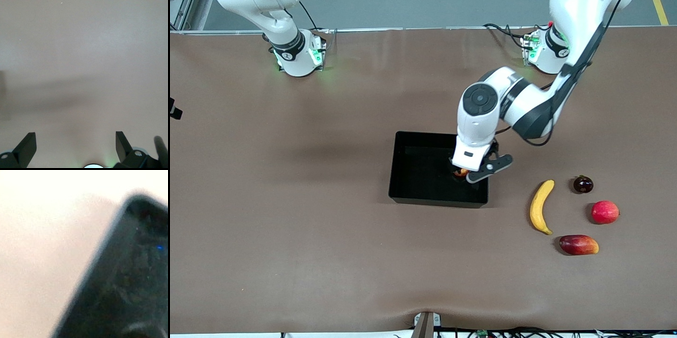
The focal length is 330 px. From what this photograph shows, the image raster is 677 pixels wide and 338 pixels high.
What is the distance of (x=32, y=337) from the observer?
36.4 centimetres

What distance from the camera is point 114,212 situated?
33.6cm

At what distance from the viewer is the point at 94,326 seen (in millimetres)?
343

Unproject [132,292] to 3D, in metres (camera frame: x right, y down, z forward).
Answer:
(0.050, 0.040, 0.331)

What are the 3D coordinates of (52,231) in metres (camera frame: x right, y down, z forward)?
(-0.031, -0.023, 0.353)

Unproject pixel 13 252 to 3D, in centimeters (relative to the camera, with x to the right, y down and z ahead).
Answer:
(-7.3, -0.1, 36.5)

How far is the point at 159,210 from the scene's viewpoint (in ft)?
0.82

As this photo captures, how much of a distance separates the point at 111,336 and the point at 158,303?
2.42 inches

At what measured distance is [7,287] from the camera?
369 millimetres

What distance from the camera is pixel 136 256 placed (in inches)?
12.94

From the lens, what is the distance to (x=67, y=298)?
1.156 feet

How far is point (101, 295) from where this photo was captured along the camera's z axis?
339 millimetres

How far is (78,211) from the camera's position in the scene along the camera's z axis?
1.133ft

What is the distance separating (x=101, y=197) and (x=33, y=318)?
0.484 feet

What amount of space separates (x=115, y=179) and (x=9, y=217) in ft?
0.39

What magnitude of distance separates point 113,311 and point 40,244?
10.3cm

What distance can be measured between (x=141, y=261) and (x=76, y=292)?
4.18 inches

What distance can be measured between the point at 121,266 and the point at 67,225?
0.07 metres
